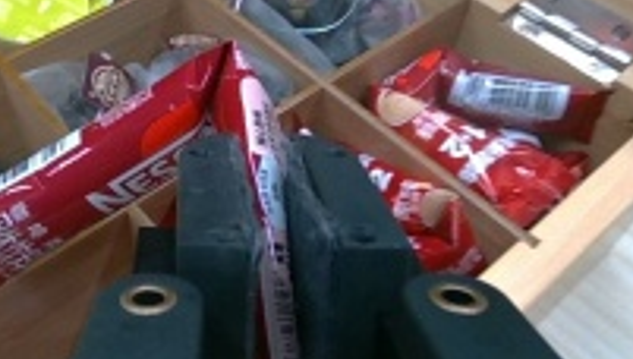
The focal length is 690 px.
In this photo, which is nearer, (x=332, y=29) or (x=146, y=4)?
(x=146, y=4)

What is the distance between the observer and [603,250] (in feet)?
0.802

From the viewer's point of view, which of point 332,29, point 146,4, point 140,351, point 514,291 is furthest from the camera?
point 332,29

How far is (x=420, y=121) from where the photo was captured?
200 millimetres

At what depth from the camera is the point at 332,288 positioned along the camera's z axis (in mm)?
73

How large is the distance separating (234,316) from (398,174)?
12.2 cm

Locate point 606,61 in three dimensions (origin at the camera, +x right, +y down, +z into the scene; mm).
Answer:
(86, -36, 223)

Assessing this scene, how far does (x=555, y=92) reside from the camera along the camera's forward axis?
0.712ft

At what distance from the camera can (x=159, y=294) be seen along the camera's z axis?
6.7 centimetres

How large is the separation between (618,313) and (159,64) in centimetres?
17.8

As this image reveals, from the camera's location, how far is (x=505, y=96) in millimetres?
221

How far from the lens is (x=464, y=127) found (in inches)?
7.73

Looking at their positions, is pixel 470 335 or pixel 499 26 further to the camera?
pixel 499 26

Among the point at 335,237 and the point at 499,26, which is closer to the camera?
the point at 335,237

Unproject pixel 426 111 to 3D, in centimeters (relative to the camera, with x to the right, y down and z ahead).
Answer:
(3.0, -2.0, 20.2)

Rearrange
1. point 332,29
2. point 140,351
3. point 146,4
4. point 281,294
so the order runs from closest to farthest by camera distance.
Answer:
point 140,351 < point 281,294 < point 146,4 < point 332,29

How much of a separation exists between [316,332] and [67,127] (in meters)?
0.129

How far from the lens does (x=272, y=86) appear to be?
0.667 feet

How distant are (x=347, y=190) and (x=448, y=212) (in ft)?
0.321

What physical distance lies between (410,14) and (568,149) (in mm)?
67

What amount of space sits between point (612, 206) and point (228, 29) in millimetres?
120

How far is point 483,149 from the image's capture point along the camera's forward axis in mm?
191

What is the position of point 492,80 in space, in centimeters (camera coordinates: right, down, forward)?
(5.3, -3.1, 22.3)
